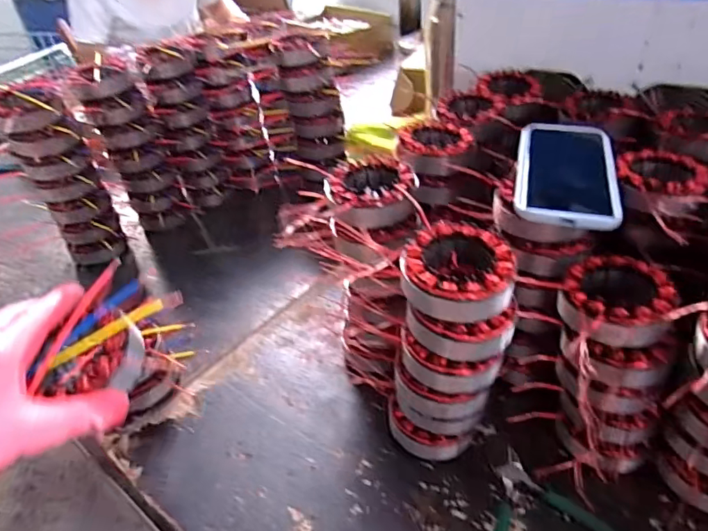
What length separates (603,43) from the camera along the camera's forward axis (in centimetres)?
63.0

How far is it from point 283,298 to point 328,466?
263mm

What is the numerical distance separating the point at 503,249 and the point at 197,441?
1.222 feet

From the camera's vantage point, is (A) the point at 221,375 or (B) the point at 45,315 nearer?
(B) the point at 45,315

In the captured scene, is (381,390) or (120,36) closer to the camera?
(381,390)

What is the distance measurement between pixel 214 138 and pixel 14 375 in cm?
62.3

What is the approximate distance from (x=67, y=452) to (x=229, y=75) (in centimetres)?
91.6

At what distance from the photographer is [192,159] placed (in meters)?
0.847

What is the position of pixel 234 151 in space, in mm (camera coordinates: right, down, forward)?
(-211, -202, 905)

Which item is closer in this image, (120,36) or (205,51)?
(205,51)

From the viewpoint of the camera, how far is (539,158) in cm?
48.8

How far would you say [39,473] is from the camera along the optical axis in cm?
112.9

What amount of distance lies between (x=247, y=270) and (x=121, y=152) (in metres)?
0.258

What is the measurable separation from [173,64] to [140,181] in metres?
0.183

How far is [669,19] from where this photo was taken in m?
0.578

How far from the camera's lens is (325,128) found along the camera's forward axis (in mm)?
835

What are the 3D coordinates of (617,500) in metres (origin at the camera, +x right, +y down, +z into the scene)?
(0.243, 0.217, 0.473)

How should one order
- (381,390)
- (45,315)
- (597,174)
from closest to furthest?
1. (45,315)
2. (597,174)
3. (381,390)

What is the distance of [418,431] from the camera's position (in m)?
0.500

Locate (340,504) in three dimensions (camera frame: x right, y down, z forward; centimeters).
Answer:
(-1.2, 22.3, 47.7)

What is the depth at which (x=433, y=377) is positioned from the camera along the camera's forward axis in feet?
1.425

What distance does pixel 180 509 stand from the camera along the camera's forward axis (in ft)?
1.574

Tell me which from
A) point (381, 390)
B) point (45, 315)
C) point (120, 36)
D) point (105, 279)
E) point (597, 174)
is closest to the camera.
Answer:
point (45, 315)
